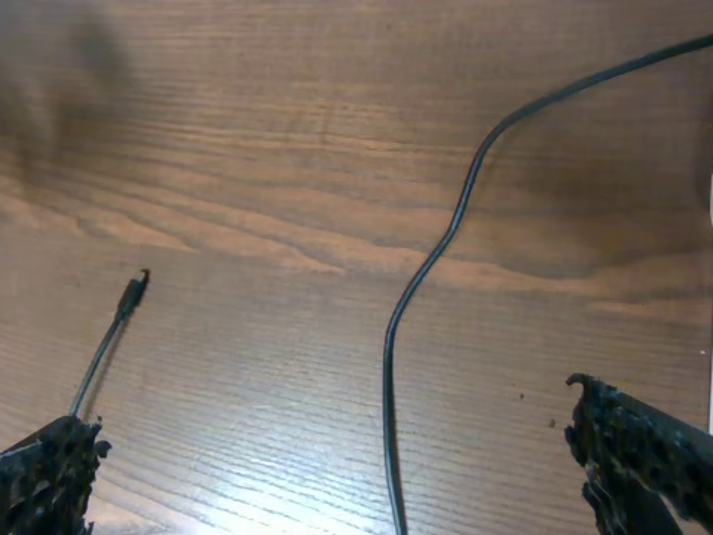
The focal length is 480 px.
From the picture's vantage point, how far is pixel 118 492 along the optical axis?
0.305 meters

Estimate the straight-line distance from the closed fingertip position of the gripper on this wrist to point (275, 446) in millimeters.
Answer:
217

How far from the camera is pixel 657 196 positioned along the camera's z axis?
28.3cm

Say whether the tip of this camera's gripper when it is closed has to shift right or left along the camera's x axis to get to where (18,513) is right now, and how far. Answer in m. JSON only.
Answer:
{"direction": "left", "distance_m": 0.045}

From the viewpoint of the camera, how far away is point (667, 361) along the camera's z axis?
0.883 feet

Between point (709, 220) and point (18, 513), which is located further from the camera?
point (709, 220)

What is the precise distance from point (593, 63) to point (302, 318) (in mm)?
234

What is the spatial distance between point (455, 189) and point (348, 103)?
92 mm

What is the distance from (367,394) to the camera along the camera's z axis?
29.0cm

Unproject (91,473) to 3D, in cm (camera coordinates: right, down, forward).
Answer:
(-5.5, 4.2, 9.4)

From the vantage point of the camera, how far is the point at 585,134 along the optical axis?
294 mm

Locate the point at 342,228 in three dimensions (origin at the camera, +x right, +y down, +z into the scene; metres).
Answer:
(-0.010, -0.025, 0.308)

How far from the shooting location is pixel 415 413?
28.4cm

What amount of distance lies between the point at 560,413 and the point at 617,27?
0.230 metres

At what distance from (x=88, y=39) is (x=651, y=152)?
0.407 meters

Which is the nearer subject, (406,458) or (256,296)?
(406,458)

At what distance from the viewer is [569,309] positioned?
0.280 metres

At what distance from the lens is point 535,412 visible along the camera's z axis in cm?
27.5

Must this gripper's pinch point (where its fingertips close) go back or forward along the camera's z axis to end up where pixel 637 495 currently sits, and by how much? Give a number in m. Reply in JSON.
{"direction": "back", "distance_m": 0.023}

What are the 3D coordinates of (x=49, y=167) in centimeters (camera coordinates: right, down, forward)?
(-23.9, -7.8, 35.3)

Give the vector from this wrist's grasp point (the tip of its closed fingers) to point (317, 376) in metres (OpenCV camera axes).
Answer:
(-0.016, 0.033, 0.202)

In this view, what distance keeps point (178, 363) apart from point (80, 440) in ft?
0.767

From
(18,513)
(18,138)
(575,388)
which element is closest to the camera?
(18,513)

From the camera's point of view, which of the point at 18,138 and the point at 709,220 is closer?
the point at 709,220

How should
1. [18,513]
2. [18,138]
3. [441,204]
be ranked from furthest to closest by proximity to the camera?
[18,138] → [441,204] → [18,513]

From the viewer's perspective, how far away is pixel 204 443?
0.301 meters
